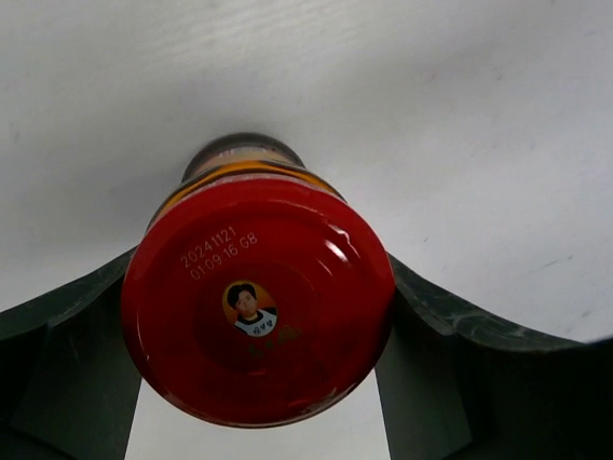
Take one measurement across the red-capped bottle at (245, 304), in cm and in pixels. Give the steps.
Physical span: about 6.4 cm
Endpoints: (162, 395), (342, 199)
Span in the image = sqrt((342 - 162)^2 + (395 - 199)^2) = 266 px
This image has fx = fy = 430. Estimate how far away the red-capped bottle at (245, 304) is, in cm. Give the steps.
Depth = focal length * physical span / span in the image = 430 * 6.4 / 266 = 10.3 cm
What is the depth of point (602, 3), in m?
0.233
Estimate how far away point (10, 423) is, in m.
0.066
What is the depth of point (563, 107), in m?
0.247
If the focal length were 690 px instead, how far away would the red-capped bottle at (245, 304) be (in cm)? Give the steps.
Depth = focal length * physical span / span in the image = 690 * 6.4 / 266 = 16.6 cm
